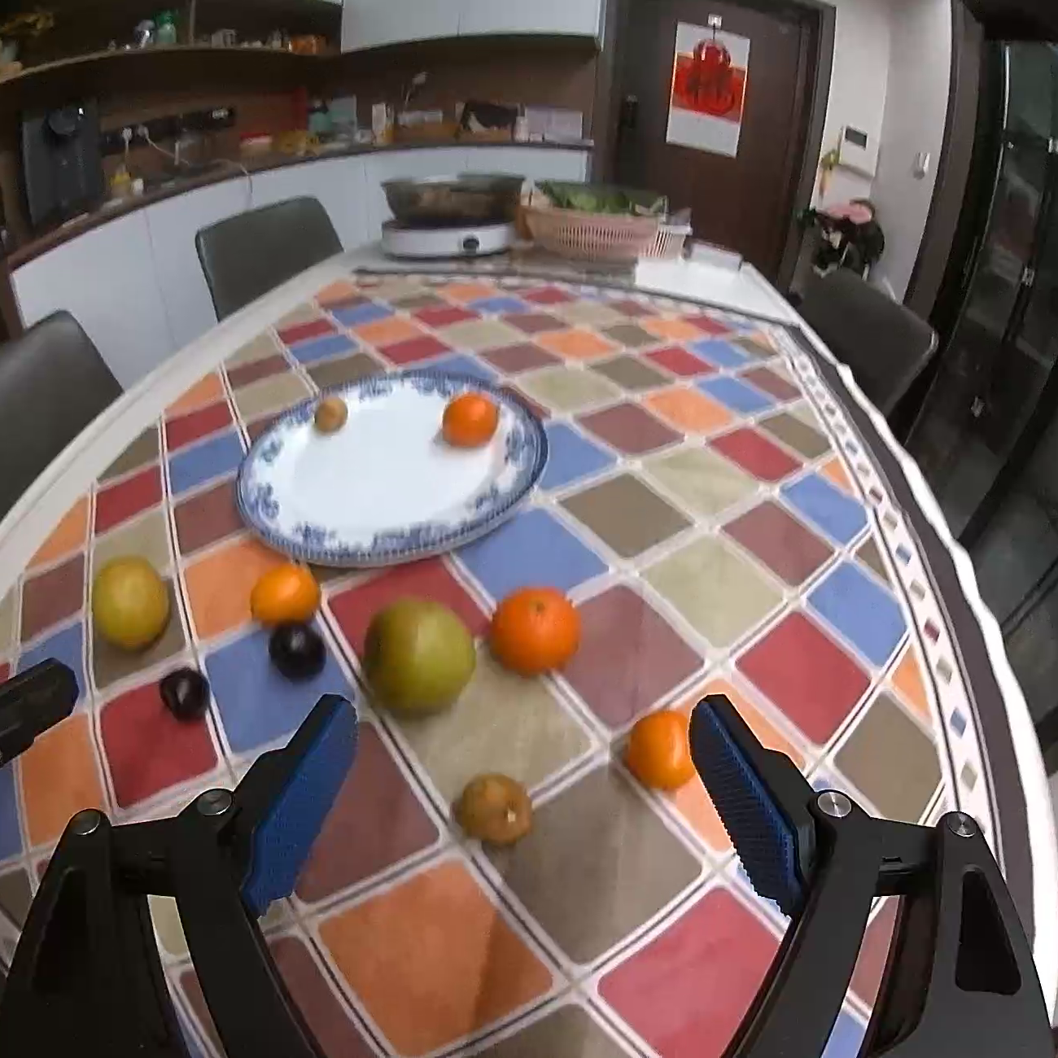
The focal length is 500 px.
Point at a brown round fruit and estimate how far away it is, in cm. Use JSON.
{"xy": [496, 810], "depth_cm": 16.9}
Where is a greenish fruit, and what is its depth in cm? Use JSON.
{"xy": [418, 659], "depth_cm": 19.1}
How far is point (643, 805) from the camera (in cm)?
19.2
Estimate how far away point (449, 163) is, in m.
1.496
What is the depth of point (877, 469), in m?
0.387
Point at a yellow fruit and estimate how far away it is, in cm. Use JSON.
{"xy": [129, 596], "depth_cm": 20.4}
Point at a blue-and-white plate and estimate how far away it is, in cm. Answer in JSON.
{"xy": [378, 490], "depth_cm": 31.8}
